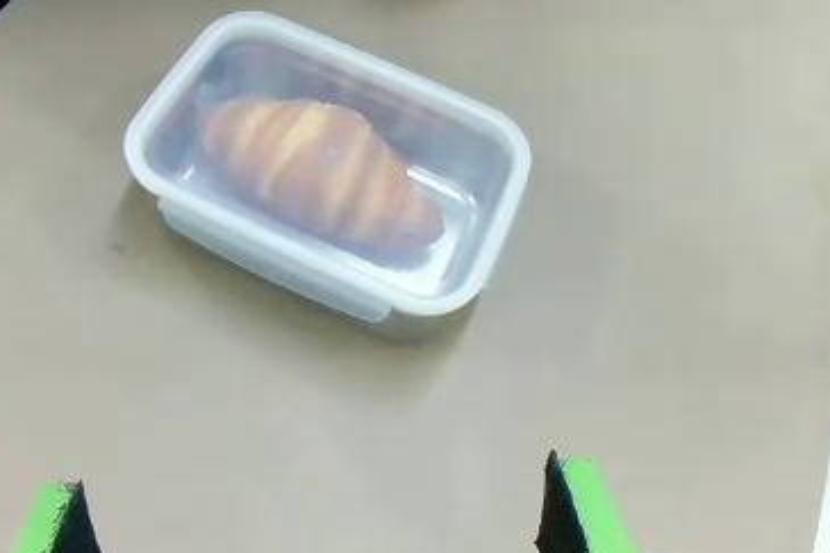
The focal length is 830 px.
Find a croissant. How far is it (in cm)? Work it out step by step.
Position in the image: (308, 158)
Endpoints: (208, 116), (443, 220)
Size in the image = sqrt((443 - 208)^2 + (220 - 116)^2) = 257 px
Real size ≈ 14.2 cm
Depth = focal length * real size / size in the image = 830 * 14.2 / 257 = 45.9 cm
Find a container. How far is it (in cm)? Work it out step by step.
Position in the image: (460, 151)
Endpoints: (155, 92), (500, 249)
Size in the image = sqrt((500 - 155)^2 + (249 - 92)^2) = 379 px
Real size ≈ 19.4 cm
Depth = focal length * real size / size in the image = 830 * 19.4 / 379 = 42.5 cm
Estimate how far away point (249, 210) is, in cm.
45.6
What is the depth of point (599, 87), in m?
0.534
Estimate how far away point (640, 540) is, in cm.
38.2
